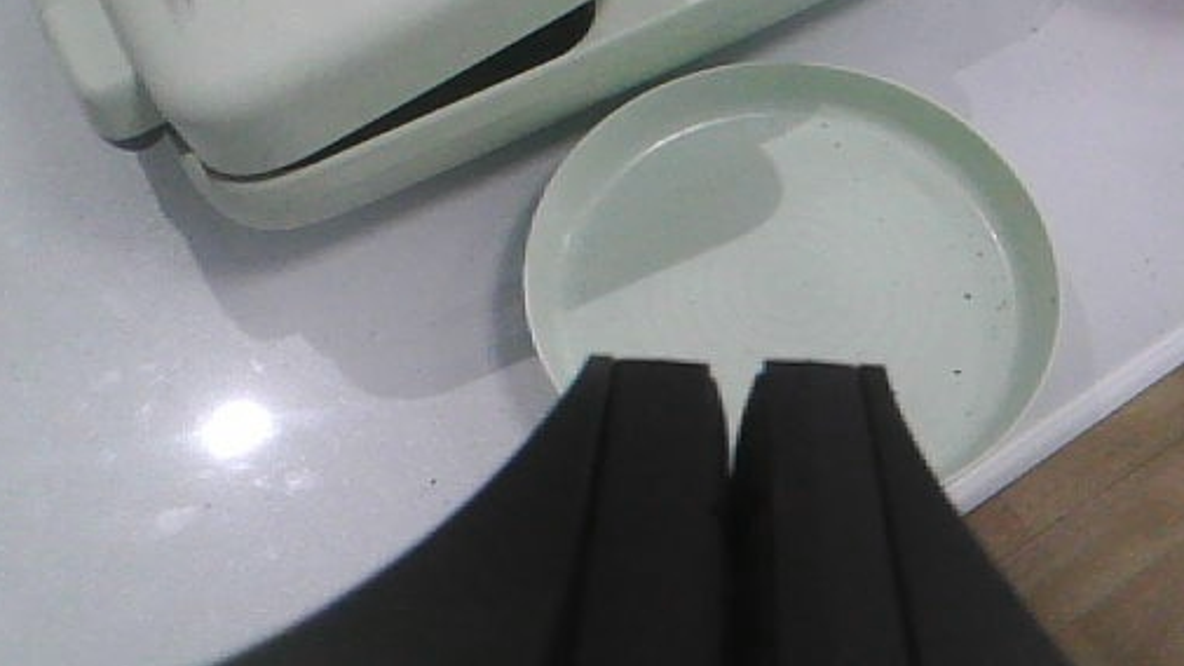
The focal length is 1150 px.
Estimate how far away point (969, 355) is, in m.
0.397
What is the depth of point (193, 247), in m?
0.419
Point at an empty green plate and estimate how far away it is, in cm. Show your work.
Location: (793, 259)
Edge pixels: (543, 198), (1058, 310)
Apparent span = sqrt((1058 - 543)**2 + (310 - 198)**2) = 527 px
Physical span ~ 18.6 cm
Distance from the camera = focal length * physical span / apparent span = 1150 * 18.6 / 527 = 40.6 cm
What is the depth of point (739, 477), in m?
0.104
